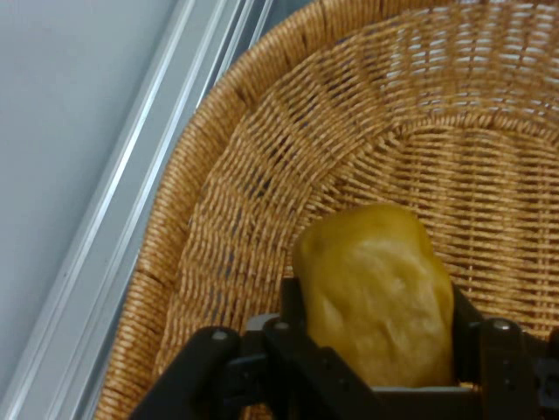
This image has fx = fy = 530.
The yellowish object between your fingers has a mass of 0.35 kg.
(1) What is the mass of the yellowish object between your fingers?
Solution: 0.35 kg
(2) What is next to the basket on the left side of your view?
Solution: A grey surface with metal rails
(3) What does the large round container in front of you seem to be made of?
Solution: Woven wicker
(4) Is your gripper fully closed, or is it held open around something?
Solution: Held open around something
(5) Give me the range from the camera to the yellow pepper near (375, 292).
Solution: Around 14.9 cm
